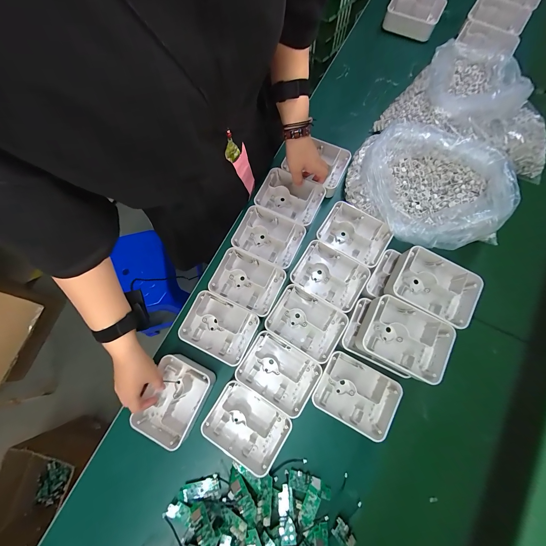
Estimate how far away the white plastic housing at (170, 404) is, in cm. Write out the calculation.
Edges: (193, 362), (151, 440)
True size ≈ 15.8 cm
Apparent size = √((193 - 151)² + (440 - 362)²) = 89 px
Focal length ≈ 250 px
Distance from the camera = focal length × true size / apparent size = 250 × 15.8 / 89 = 44.4 cm
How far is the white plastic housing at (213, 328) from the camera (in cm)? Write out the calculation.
Edges: (188, 312), (249, 345)
True size ≈ 13.3 cm
Apparent size = √((249 - 188)² + (345 - 312)²) = 69 px
Distance from the camera = focal length × true size / apparent size = 250 × 13.3 / 69 = 48.2 cm
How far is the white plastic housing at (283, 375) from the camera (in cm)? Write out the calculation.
Edges: (247, 353), (311, 394)
True size ≈ 13.5 cm
Apparent size = √((311 - 247)² + (394 - 353)²) = 76 px
Distance from the camera = focal length × true size / apparent size = 250 × 13.5 / 76 = 44.4 cm
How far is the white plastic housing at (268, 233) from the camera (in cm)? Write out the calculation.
Edges: (240, 223), (298, 249)
True size ≈ 13.0 cm
Apparent size = √((298 - 240)² + (249 - 223)²) = 64 px
Distance from the camera = focal length × true size / apparent size = 250 × 13.0 / 64 = 50.8 cm
